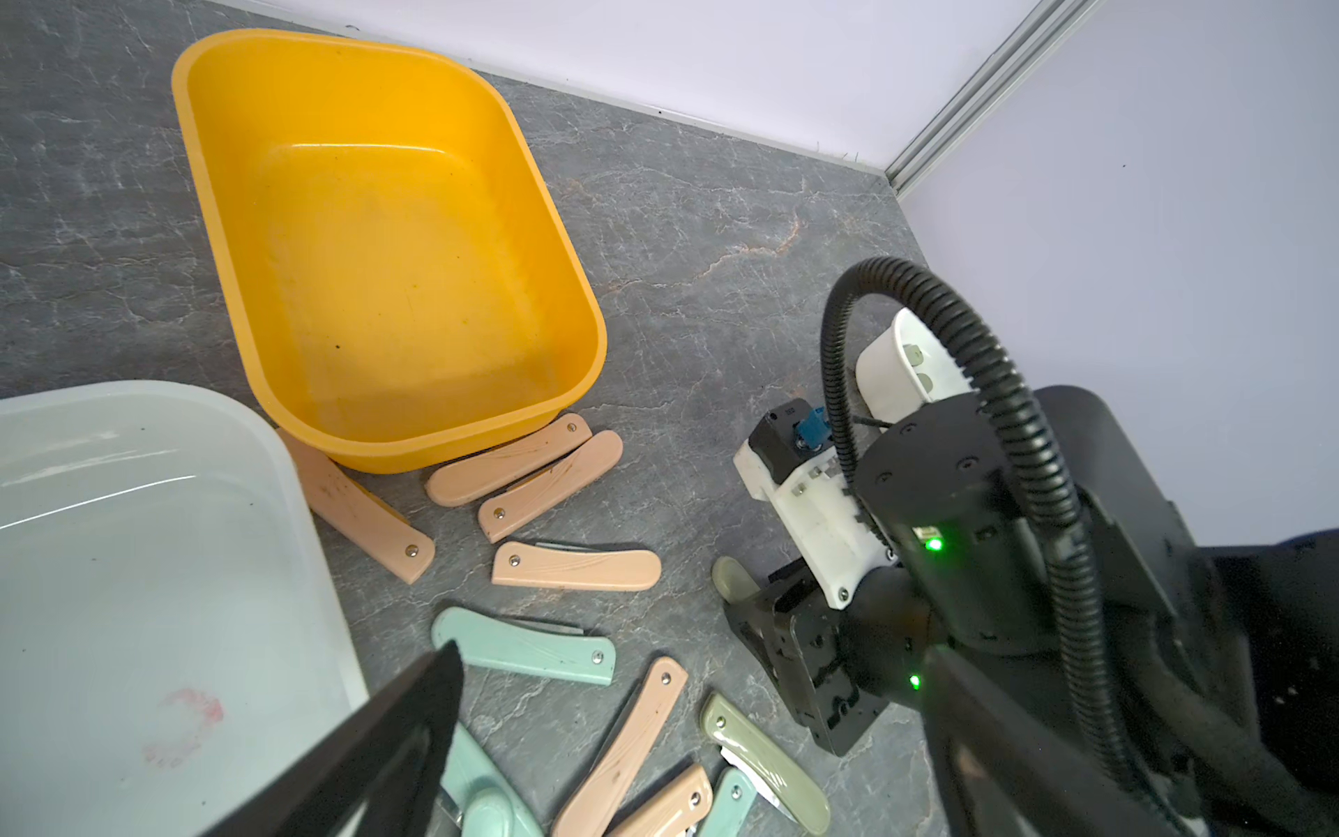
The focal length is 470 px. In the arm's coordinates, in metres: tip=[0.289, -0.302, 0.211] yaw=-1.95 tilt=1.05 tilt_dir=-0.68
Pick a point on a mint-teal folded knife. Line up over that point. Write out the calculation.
Mint-teal folded knife: pixel (522, 646)
Spot straight below the gripper: (511, 686)
Error right in the image ≈ 0.002 m
Error up in the image ≈ 0.017 m
Image right, in the arm's axes = (cos(yaw), sin(yaw)) = (cos(-1.95), sin(-1.95)) = (-0.370, -0.929)
Image up, in the arm's axes = (-sin(yaw), cos(yaw)) = (0.929, -0.370)
Move = error right * image right + error up * image up = 0.002 * (-0.370, -0.929) + 0.017 * (0.929, -0.370) = (0.015, -0.008) m
Goal = tip + move = (0.289, -0.302) + (0.015, -0.008) = (0.304, -0.310) m
Distance to move = sqrt(0.015^2 + (-0.008)^2) = 0.017 m
Lined up before moving (within 0.02 m)? 0.017 < 0.02, so yes
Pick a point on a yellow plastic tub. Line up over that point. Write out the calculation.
Yellow plastic tub: pixel (406, 275)
Spot straight below the gripper: (511, 686)
Error right in the image ≈ -0.102 m
Error up in the image ≈ 0.220 m
Image right, in the arm's axes = (cos(yaw), sin(yaw)) = (cos(-1.95), sin(-1.95)) = (-0.370, -0.929)
Image up, in the arm's axes = (-sin(yaw), cos(yaw)) = (0.929, -0.370)
Move = error right * image right + error up * image up = -0.102 * (-0.370, -0.929) + 0.220 * (0.929, -0.370) = (0.242, 0.013) m
Goal = tip + move = (0.289, -0.302) + (0.242, 0.013) = (0.531, -0.289) m
Distance to move = sqrt(0.242^2 + 0.013^2) = 0.242 m
Lined up before moving (within 0.02 m)? 0.242 >= 0.02, so no
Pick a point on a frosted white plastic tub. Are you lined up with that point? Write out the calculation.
Frosted white plastic tub: pixel (144, 543)
Spot straight below the gripper: (511, 686)
Error right in the image ≈ -0.166 m
Error up in the image ≈ 0.052 m
Image right, in the arm's axes = (cos(yaw), sin(yaw)) = (cos(-1.95), sin(-1.95)) = (-0.370, -0.929)
Image up, in the arm's axes = (-sin(yaw), cos(yaw)) = (0.929, -0.370)
Move = error right * image right + error up * image up = -0.166 * (-0.370, -0.929) + 0.052 * (0.929, -0.370) = (0.110, 0.135) m
Goal = tip + move = (0.289, -0.302) + (0.110, 0.135) = (0.399, -0.167) m
Distance to move = sqrt(0.110^2 + 0.135^2) = 0.174 m
Lined up (within 0.02 m)? 0.174 >= 0.02, so no
